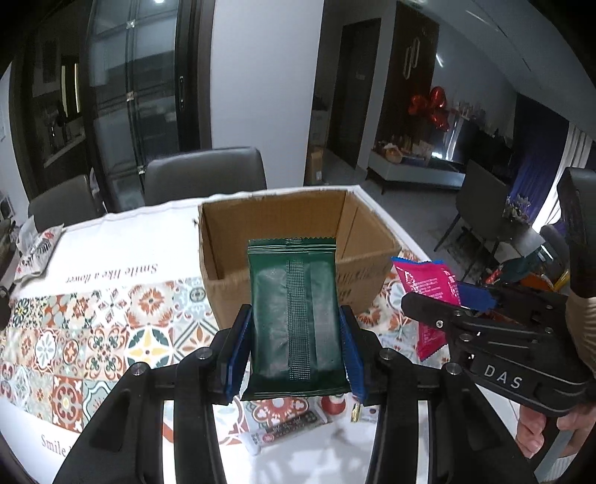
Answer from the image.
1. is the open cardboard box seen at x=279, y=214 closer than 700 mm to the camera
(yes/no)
yes
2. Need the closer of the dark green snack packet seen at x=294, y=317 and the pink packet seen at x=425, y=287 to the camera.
dark green snack packet
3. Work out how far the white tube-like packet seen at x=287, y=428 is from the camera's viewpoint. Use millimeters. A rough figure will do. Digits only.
214
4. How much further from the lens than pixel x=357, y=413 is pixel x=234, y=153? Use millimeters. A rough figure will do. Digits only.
376
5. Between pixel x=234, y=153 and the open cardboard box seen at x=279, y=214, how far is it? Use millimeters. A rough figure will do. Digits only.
394
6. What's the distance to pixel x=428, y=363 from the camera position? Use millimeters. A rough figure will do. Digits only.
297
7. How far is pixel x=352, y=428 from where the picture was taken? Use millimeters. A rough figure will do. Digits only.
229
